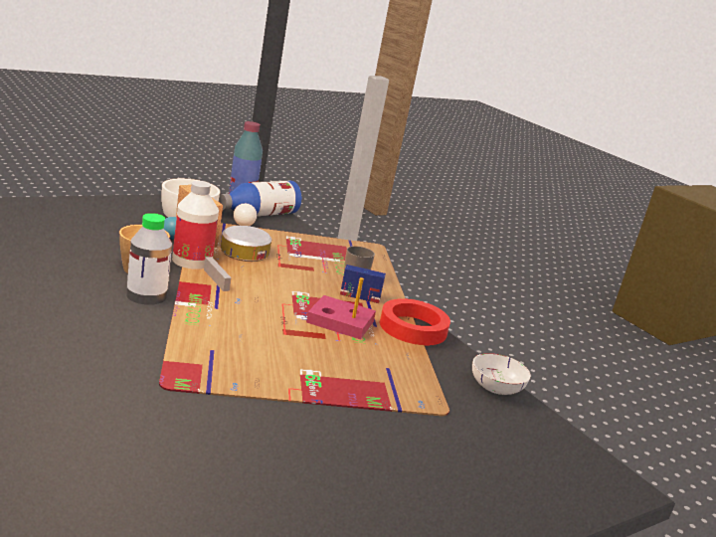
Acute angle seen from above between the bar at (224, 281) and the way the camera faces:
36°
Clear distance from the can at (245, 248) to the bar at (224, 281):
6 cm
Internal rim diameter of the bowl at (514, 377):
8 cm
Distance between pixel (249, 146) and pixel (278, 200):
12 cm
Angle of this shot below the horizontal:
22°
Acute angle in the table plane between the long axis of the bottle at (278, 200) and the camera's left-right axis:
40°
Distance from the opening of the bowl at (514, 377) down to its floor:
2 cm
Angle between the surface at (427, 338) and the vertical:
0°
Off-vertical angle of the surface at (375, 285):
0°
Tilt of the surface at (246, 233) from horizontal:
0°
